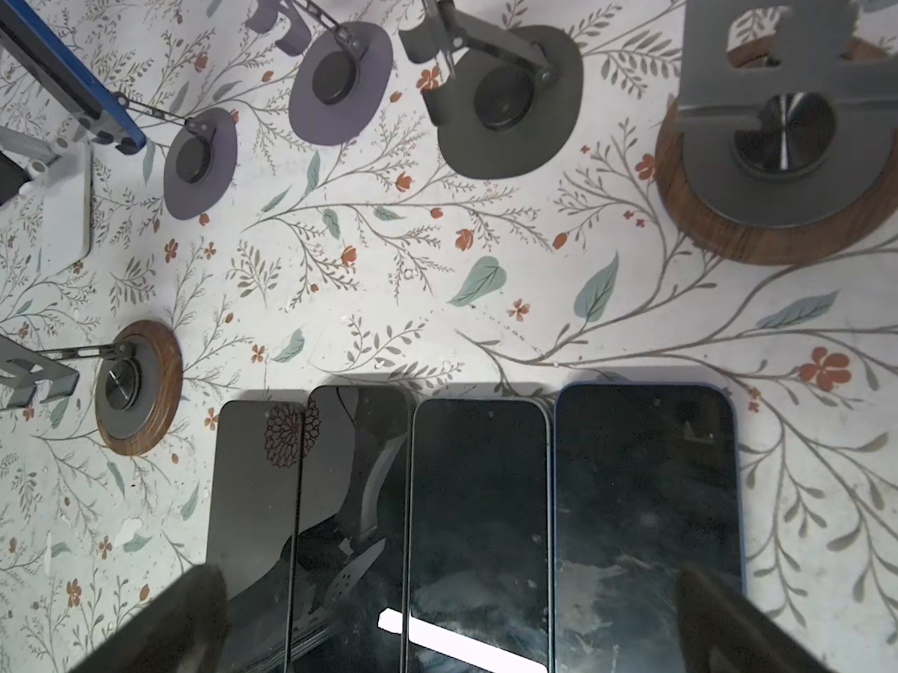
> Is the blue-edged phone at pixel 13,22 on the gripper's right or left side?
From what I can see, left.
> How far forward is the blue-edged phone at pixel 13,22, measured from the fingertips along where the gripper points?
22.6 centimetres forward.
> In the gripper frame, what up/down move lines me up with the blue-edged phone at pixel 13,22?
It's 11.1 centimetres up in the gripper's frame.
